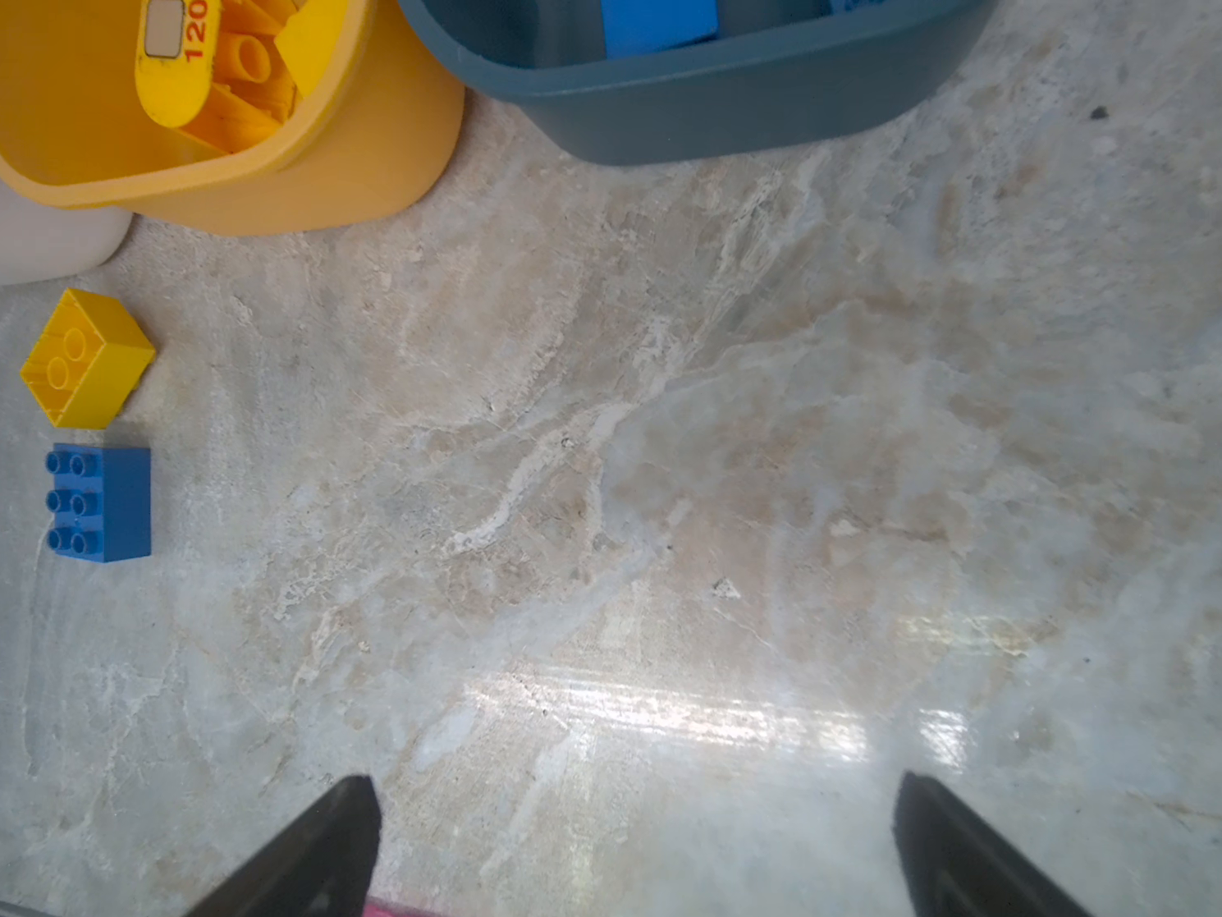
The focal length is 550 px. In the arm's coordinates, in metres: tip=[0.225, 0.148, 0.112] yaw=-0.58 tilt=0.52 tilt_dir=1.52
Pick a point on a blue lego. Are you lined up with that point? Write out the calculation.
Blue lego: at (101, 497)
Spot straight below the gripper: (715, 639)
Error right in the image ≈ -0.266 m
Error up in the image ≈ 0.046 m
Image right, in the arm's axes = (cos(yaw), sin(yaw)) = (cos(-0.58), sin(-0.58)) = (0.836, -0.548)
Image up, in the arm's axes = (-sin(yaw), cos(yaw)) = (0.548, 0.836)
Move = error right * image right + error up * image up = -0.266 * (0.836, -0.548) + 0.046 * (0.548, 0.836) = (-0.197, 0.184) m
Target = tip + move = (0.225, 0.148) + (-0.197, 0.184) = (0.028, 0.332) m
Length of the move = sqrt((-0.197)^2 + 0.184^2) = 0.270 m
Lined up (within 0.02 m)? 0.270 >= 0.02, so no
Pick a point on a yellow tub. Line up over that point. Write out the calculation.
Yellow tub: at (68, 138)
Spot straight below the gripper: (715, 639)
Error right in the image ≈ -0.226 m
Error up in the image ≈ 0.169 m
Image right, in the arm's axes = (cos(yaw), sin(yaw)) = (cos(-0.58), sin(-0.58)) = (0.836, -0.548)
Image up, in the arm's axes = (-sin(yaw), cos(yaw)) = (0.548, 0.836)
Move = error right * image right + error up * image up = -0.226 * (0.836, -0.548) + 0.169 * (0.548, 0.836) = (-0.096, 0.265) m
Target = tip + move = (0.225, 0.148) + (-0.096, 0.265) = (0.129, 0.413) m
Length of the move = sqrt((-0.096)^2 + 0.265^2) = 0.282 m
Lined up to begin with (within 0.02 m)? 0.282 >= 0.02, so no
